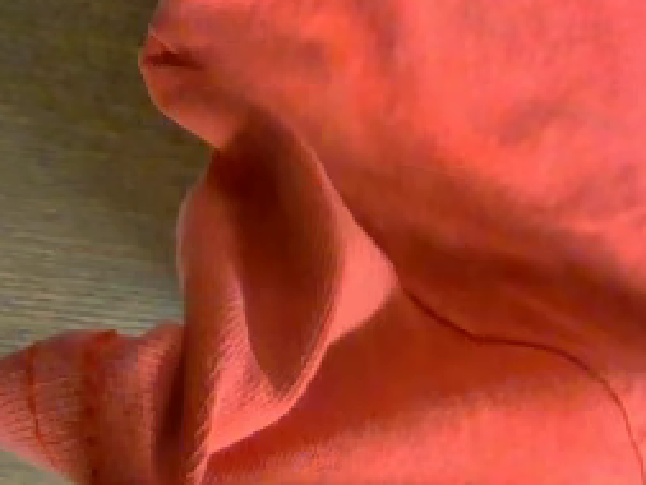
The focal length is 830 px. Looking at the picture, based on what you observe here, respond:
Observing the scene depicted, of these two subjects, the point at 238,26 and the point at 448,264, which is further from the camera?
the point at 448,264

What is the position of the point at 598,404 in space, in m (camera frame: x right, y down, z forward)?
(0.072, 0.044, 0.245)

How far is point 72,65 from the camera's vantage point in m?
0.184

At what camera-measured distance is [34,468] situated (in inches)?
8.57

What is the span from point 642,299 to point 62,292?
156 millimetres

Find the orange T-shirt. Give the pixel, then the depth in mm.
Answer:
(547, 93), 219 mm

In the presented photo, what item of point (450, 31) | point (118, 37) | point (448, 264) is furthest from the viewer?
point (448, 264)

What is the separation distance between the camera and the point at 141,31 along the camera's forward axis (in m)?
0.187

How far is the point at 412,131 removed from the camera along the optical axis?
8.32 inches

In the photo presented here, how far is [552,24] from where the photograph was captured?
0.214 meters

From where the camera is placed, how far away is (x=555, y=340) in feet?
0.792

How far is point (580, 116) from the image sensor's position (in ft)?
0.734

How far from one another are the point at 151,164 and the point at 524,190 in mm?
95

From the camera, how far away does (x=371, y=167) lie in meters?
0.211

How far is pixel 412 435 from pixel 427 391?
0.012 metres

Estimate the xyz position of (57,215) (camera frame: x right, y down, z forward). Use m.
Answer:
(-0.065, -0.007, 0.195)

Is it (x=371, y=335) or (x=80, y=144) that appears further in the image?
(x=371, y=335)

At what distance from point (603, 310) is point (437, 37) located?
3.59 inches
